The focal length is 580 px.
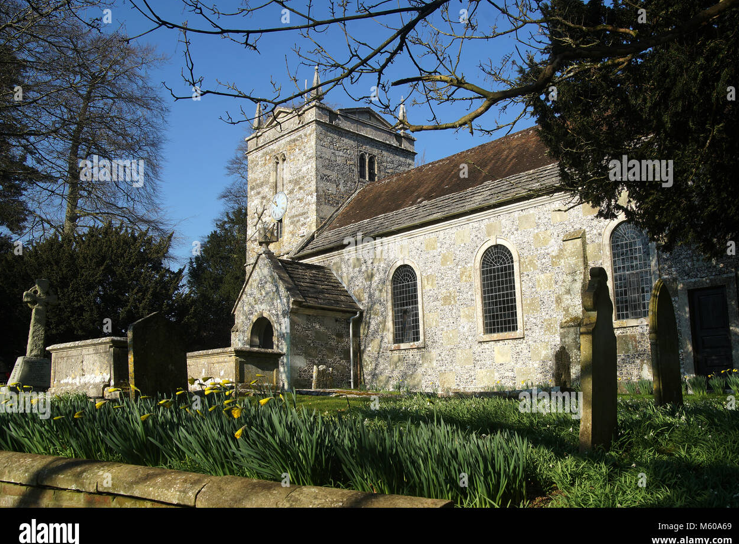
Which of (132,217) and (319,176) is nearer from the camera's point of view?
(132,217)

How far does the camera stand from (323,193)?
26.0 meters

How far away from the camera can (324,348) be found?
18.4 meters

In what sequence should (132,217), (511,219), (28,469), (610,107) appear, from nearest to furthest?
1. (28,469)
2. (610,107)
3. (511,219)
4. (132,217)

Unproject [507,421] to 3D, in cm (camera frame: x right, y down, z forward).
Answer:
(141, 153, 594)

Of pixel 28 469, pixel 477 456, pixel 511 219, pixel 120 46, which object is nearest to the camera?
pixel 477 456

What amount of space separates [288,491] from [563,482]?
1.81m

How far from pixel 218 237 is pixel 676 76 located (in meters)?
35.1

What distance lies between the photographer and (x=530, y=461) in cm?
413

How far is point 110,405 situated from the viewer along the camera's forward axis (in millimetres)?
5978

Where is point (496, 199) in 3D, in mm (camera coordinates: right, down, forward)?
(3518, -2010, 16153)

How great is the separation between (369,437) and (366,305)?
1557 centimetres

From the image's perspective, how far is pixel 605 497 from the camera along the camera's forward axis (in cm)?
355

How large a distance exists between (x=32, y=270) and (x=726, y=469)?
2280 cm

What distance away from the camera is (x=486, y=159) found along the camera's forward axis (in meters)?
19.3

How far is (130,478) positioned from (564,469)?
3021 millimetres

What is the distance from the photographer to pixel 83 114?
12652mm

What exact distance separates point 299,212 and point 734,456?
76.3ft

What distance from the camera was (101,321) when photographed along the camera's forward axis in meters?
21.3

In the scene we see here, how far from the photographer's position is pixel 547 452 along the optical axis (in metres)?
4.41

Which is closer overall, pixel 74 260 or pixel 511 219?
pixel 511 219

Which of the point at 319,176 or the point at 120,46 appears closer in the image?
the point at 120,46
